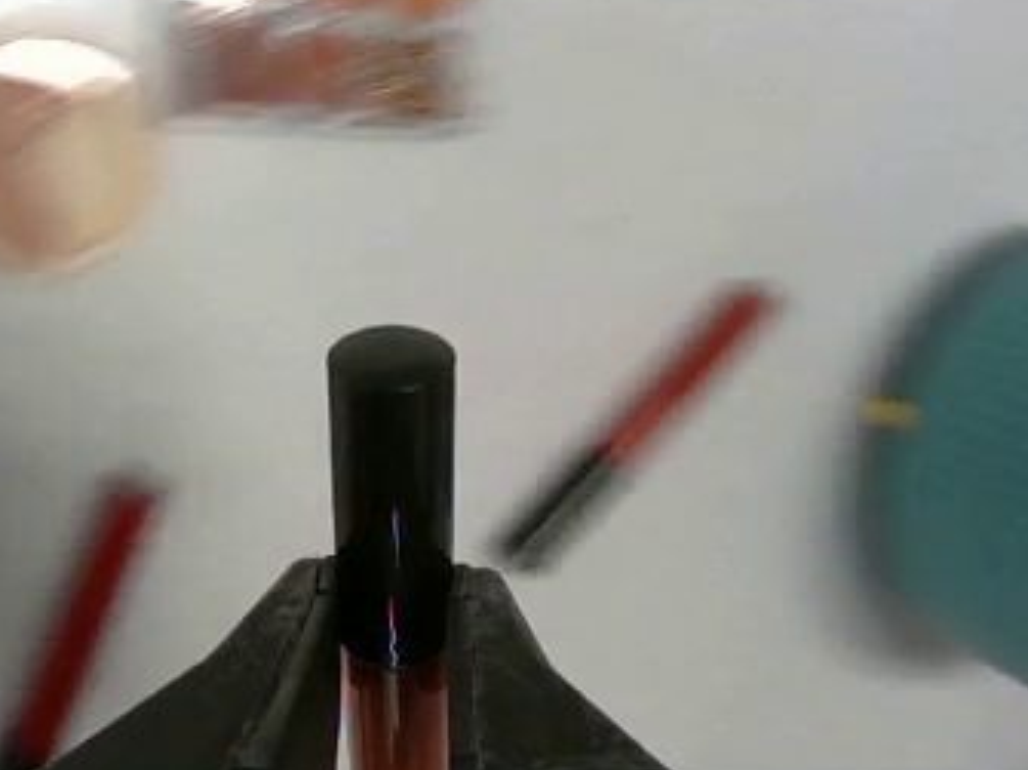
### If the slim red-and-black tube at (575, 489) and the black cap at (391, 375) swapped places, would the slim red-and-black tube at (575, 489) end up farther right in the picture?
no

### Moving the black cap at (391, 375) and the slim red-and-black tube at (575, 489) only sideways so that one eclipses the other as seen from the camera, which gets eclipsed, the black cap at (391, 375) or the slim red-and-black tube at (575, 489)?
the slim red-and-black tube

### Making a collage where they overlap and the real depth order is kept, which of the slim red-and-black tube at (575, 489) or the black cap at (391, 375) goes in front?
the black cap

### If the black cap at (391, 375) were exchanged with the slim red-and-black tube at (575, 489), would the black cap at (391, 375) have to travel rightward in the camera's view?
yes

